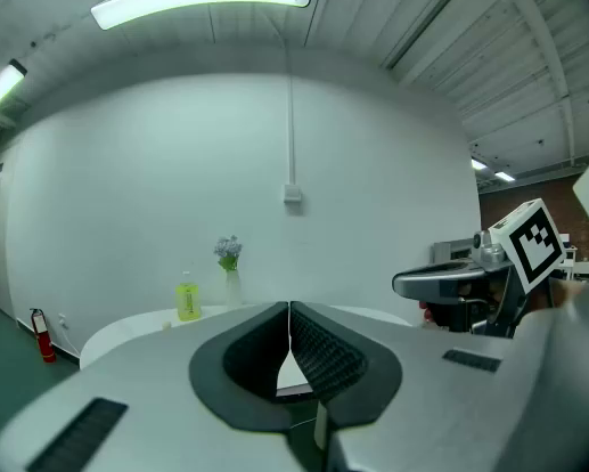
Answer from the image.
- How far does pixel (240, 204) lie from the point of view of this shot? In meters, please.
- 0.868 meters.
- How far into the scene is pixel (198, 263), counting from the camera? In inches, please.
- 32.9 inches or so.
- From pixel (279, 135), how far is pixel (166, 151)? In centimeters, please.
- approx 67.7 centimeters
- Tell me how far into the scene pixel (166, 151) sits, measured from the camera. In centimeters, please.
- Estimated at 78.8 centimeters.
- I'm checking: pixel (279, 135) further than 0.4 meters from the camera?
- yes
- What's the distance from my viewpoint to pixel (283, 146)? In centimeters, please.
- 90.0 centimeters or so.
